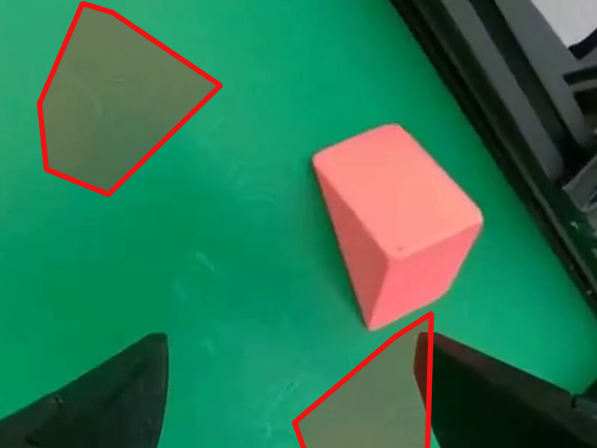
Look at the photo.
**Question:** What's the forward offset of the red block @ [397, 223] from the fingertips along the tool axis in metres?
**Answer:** 0.027 meters

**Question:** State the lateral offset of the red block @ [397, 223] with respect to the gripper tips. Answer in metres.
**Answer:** 0.029 meters to the right

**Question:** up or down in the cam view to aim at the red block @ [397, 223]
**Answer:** up

